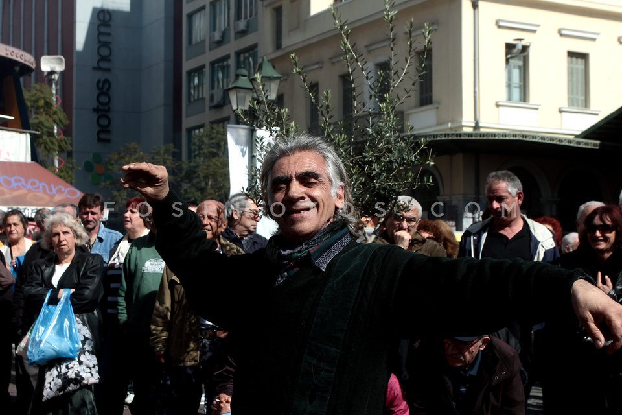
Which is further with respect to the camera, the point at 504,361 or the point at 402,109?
the point at 402,109

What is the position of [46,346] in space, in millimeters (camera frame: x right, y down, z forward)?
(-2084, 1094, 7336)

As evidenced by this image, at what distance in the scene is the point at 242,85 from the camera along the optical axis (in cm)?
1266

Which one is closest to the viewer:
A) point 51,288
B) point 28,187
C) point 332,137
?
point 332,137

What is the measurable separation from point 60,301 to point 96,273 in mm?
437

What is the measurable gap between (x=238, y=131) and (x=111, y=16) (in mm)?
46432

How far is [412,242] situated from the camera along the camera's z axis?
24.8ft

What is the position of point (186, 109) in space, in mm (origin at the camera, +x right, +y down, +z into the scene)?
(-6178, -4830, 46156)

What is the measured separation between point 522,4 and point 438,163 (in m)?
5.18

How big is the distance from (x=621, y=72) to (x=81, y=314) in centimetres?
2415

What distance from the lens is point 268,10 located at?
118 ft

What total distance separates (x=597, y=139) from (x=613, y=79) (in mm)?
4610

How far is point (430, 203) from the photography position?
2812 centimetres

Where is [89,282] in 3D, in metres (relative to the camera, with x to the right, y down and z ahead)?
(-1.86, 0.63, 7.80)

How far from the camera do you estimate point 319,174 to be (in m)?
3.21

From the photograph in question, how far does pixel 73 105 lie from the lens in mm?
53969

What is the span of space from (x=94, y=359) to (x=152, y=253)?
3.20ft

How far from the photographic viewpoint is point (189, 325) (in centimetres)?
701

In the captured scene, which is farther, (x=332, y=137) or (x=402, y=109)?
(x=402, y=109)

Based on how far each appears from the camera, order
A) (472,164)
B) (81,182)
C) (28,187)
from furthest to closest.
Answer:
(81,182) > (472,164) > (28,187)

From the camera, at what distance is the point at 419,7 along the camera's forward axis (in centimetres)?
2741

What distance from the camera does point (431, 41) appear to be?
633 centimetres

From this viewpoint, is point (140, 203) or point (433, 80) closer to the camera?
point (140, 203)
